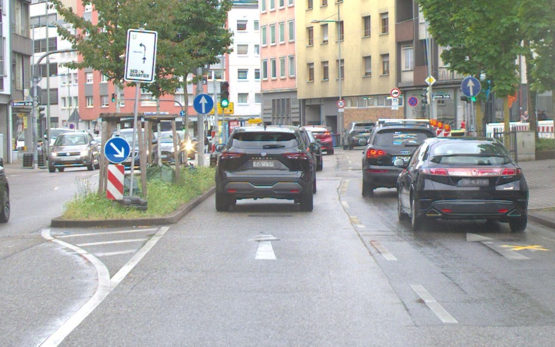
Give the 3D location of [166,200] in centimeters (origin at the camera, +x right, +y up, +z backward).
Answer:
(-185, -44, -2574)

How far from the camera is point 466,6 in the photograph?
4549 centimetres

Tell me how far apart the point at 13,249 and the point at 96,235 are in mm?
2569

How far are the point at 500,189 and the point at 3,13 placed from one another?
43022mm

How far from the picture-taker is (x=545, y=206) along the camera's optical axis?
27988mm

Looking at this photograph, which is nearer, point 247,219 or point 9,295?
point 9,295

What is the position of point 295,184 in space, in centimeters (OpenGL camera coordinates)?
(32, -21, -2795)

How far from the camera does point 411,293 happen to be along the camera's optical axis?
14.6 m

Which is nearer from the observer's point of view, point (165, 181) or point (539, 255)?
point (539, 255)

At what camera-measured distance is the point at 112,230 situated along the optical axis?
2251cm

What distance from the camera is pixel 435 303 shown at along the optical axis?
44.7ft

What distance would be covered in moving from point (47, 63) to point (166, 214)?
150 feet

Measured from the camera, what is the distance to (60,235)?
71.3ft

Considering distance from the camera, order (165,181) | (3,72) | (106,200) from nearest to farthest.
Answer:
(106,200), (165,181), (3,72)

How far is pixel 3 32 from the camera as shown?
6274 centimetres

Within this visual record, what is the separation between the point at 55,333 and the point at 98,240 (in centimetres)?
912

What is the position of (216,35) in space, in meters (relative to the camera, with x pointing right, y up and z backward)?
(-1.29, 2.92, -32.70)

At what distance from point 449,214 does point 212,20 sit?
17.7m

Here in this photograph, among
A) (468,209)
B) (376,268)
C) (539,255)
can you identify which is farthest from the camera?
(468,209)

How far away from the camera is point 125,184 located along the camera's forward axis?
24780mm

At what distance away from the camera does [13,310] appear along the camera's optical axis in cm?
1299

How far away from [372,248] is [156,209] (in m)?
5.93

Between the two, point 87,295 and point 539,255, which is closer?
point 87,295
